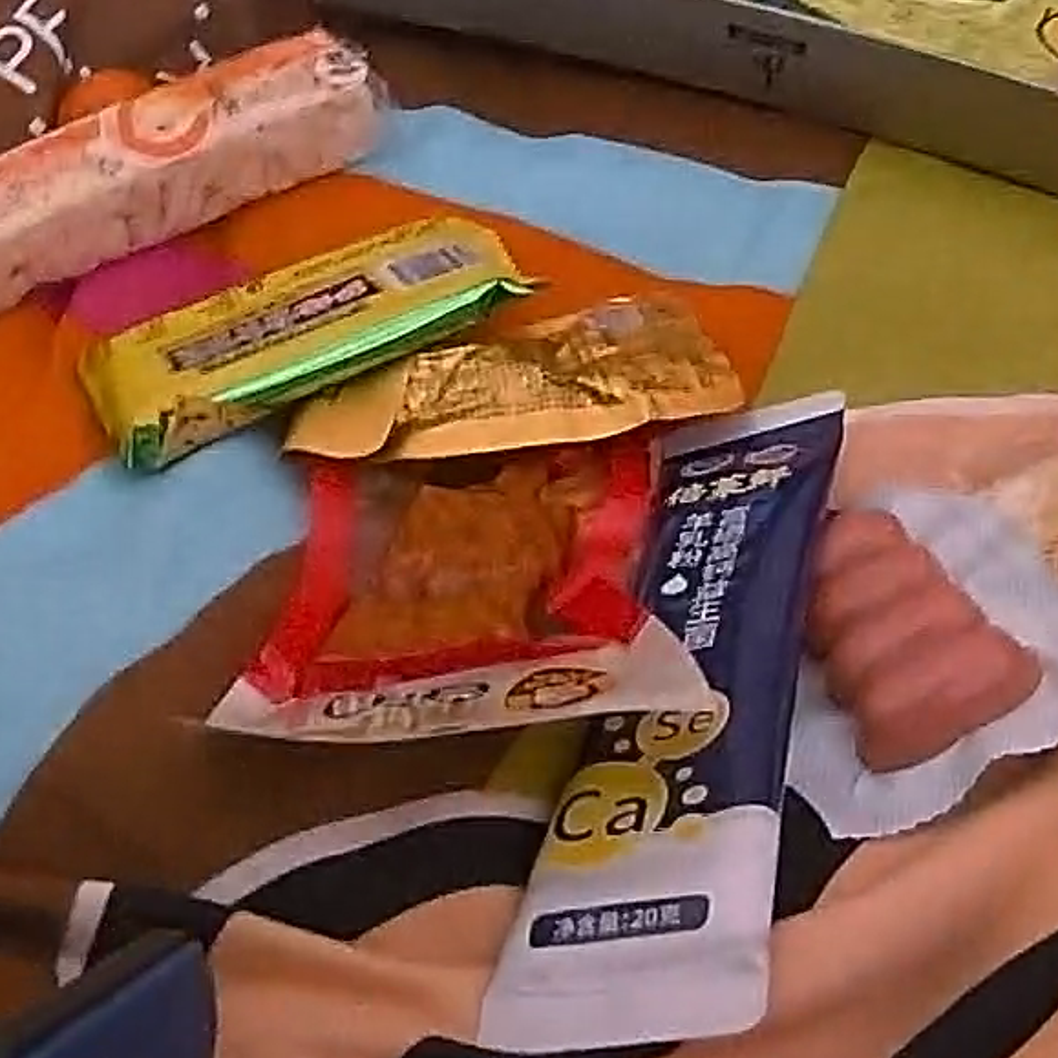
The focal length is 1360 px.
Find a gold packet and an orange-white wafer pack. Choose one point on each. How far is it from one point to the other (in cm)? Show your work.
Gold packet: pixel (525, 393), depth ≈ 30.4 cm
Orange-white wafer pack: pixel (141, 174), depth ≈ 31.2 cm
Gap in the image plane ≈ 11.7 cm
Depth gap = 31.2 − 30.4 = 0.8 cm
Straight-line distance = √(gap in the image plane² + depth gap²) = √(11.7² + 0.8²) = 11.7 cm
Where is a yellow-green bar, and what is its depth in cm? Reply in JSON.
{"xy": [296, 338], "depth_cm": 29.2}
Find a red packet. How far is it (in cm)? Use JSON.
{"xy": [452, 594], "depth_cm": 24.5}
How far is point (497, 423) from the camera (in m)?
0.297
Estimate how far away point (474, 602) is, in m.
0.243
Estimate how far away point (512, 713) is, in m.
0.213
